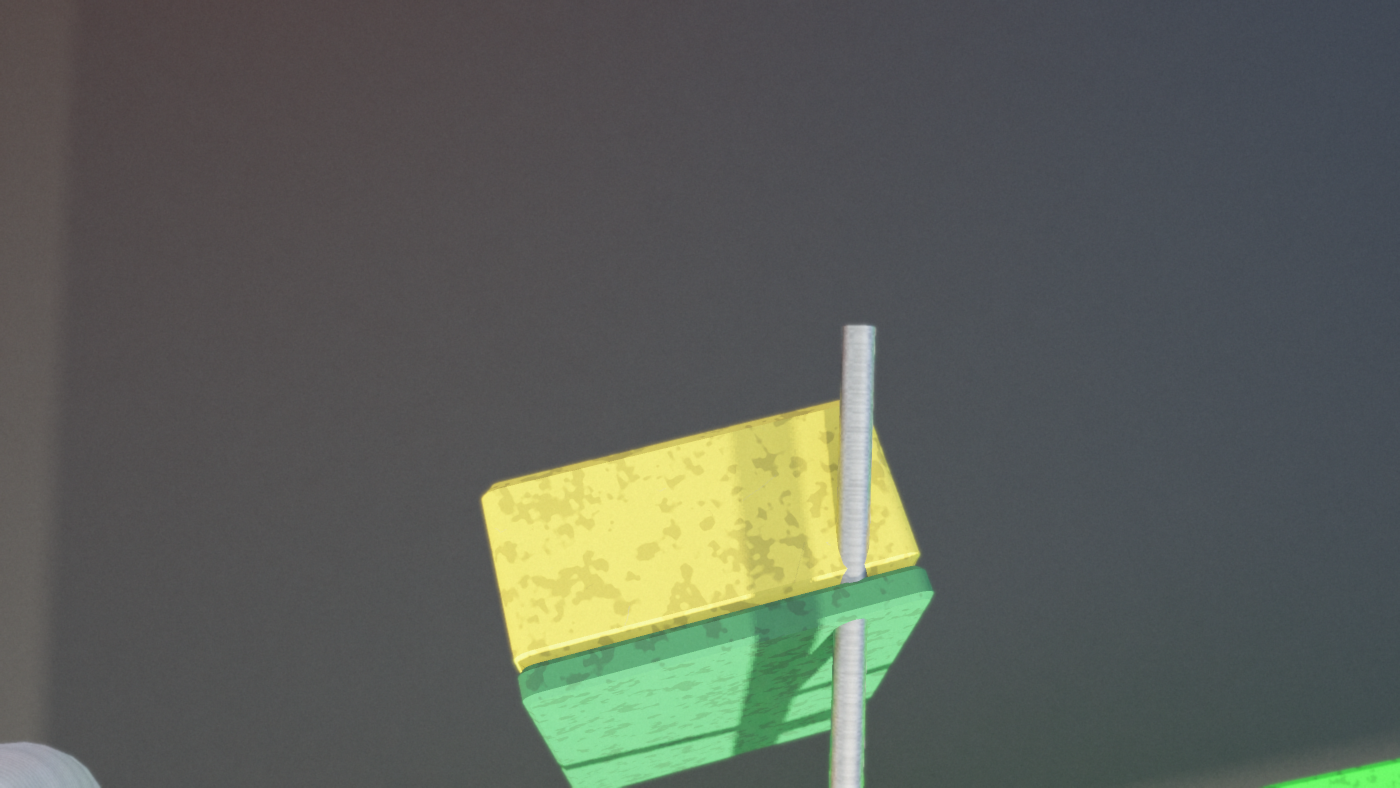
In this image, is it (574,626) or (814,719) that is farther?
(814,719)

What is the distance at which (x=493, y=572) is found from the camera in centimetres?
139.3

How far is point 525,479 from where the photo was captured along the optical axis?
21.2cm

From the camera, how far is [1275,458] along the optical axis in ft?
4.819

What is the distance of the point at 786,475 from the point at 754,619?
0.026 m

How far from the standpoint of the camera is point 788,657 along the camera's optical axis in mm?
216

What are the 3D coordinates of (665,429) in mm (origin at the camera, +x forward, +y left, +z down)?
(1475, 42, 43)

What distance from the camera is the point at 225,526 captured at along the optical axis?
55.61 inches

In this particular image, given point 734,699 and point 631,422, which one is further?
point 631,422

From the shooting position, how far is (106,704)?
132.1 cm

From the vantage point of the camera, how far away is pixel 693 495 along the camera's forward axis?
0.689ft

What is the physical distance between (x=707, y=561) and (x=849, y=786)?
0.144ft

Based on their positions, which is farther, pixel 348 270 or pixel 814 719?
pixel 348 270

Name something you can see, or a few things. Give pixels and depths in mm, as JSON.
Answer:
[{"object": "sponge", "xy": [694, 594], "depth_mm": 202}]

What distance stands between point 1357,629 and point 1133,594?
0.825 feet

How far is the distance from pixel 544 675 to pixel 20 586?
1407 millimetres

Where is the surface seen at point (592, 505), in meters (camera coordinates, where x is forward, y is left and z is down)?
(0.209, 0.018, 0.019)

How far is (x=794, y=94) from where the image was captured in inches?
67.09
